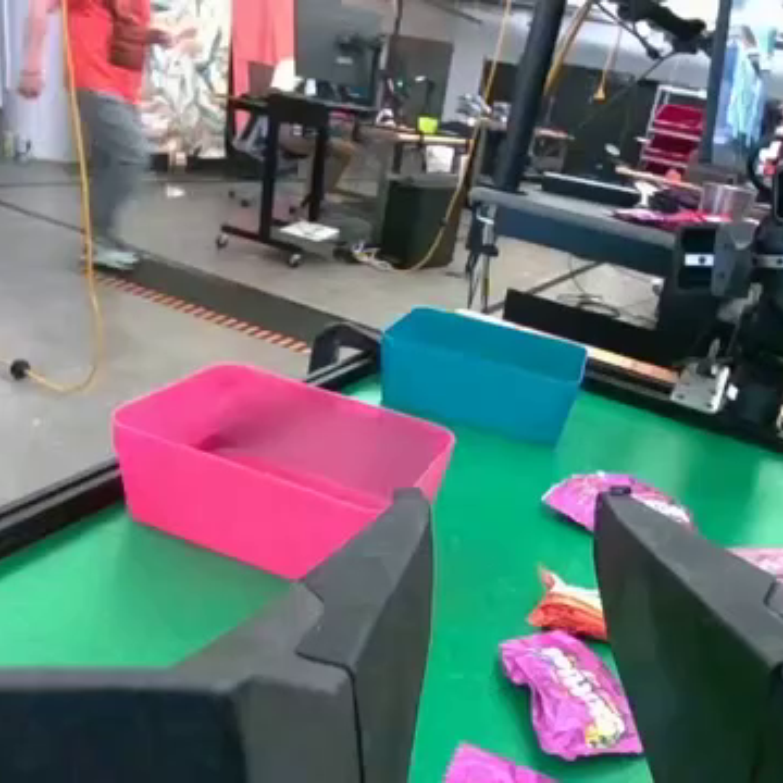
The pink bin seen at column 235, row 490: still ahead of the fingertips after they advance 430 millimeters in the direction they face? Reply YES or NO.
NO

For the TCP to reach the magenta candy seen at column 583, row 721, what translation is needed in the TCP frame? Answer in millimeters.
right: 52 millimeters, down: 203 millimeters, forward: 165 millimeters

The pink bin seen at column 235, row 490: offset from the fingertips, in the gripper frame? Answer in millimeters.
left: 130 millimeters, down: 125 millimeters, forward: 250 millimeters

